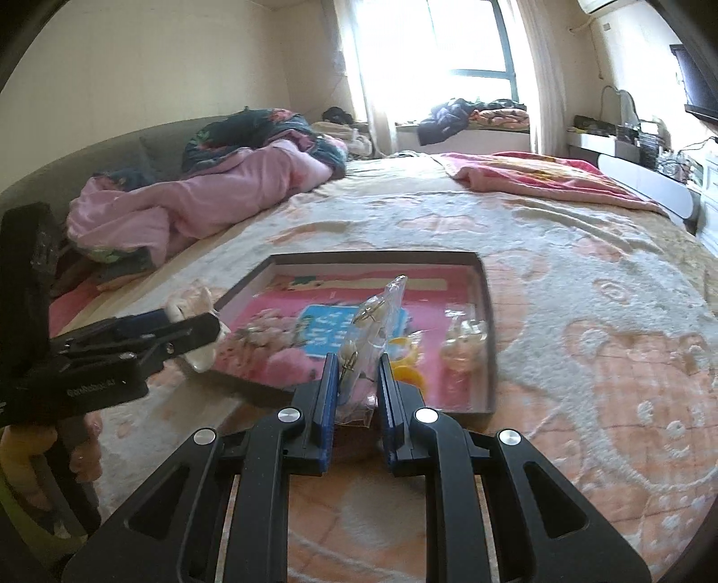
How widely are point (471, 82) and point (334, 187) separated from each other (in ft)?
9.069

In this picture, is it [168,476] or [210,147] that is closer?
[168,476]

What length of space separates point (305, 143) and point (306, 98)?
1.993 meters

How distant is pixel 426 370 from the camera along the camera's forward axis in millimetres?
222

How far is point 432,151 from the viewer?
2377 mm

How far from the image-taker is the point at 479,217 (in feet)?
1.666

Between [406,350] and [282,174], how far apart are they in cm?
81.8

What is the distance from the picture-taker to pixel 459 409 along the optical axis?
18.2cm

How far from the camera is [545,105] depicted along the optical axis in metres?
1.635

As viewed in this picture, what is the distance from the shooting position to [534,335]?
0.229 metres

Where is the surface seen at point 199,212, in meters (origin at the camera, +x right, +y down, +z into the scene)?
(-0.450, -0.238, 0.680)

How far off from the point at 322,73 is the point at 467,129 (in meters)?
1.590

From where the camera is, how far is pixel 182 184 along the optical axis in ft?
2.101

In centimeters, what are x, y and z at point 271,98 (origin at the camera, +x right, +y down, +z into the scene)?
(-83.8, -195.8, 214.5)

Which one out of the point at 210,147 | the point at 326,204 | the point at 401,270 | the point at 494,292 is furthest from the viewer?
the point at 210,147

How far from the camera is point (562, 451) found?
4.92 inches

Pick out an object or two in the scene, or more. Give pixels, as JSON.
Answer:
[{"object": "small clear bag", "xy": [372, 331]}]
